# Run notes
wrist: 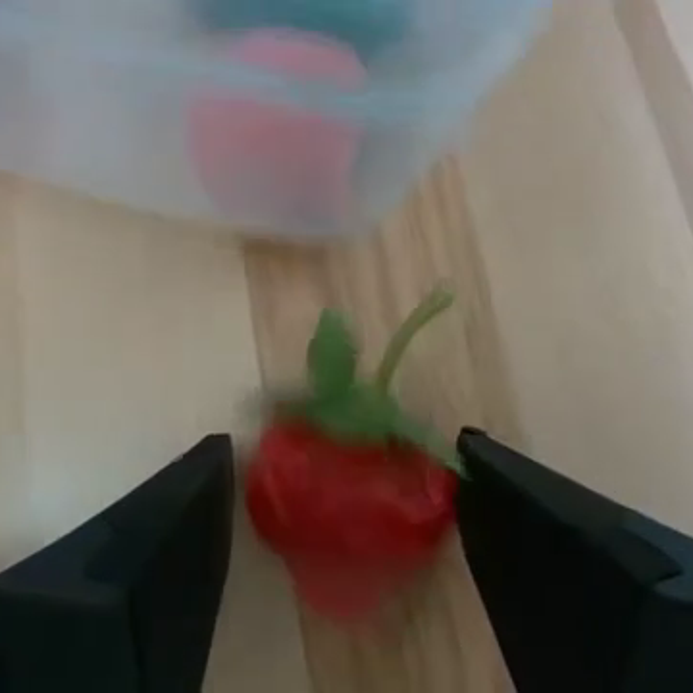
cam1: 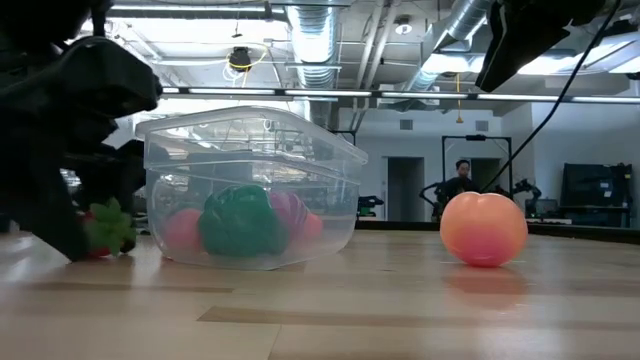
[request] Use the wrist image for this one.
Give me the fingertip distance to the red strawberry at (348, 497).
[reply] 11 mm.
